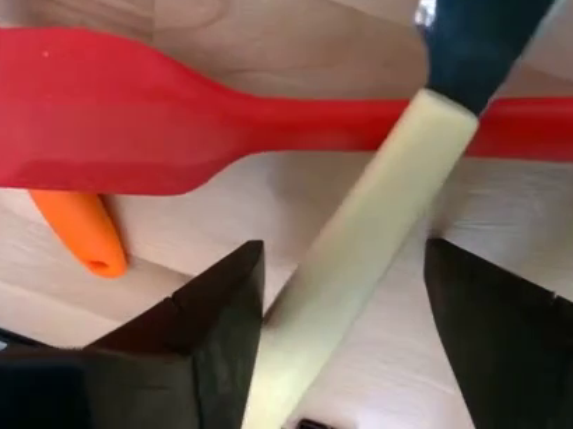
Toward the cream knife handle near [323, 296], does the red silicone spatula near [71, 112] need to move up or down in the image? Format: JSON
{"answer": "down"}
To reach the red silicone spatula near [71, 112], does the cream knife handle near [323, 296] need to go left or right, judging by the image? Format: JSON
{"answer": "left"}
